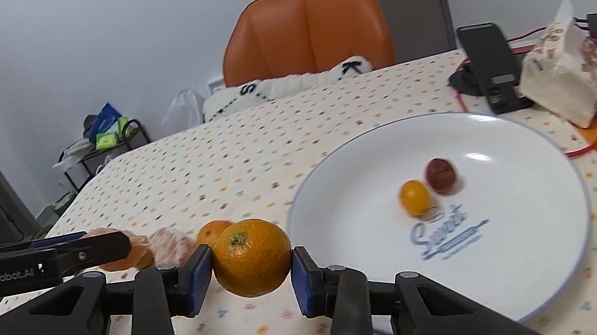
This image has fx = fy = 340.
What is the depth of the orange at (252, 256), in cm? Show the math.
True size ≈ 3.0 cm
Edge pixels: (252, 219), (252, 296)
Apparent size = 296 − 219 = 77 px
Distance = focal length × true size / apparent size = 340 × 3.0 / 77 = 13.2 cm
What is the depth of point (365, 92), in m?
0.444
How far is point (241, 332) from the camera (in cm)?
20.7
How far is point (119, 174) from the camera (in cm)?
55.1
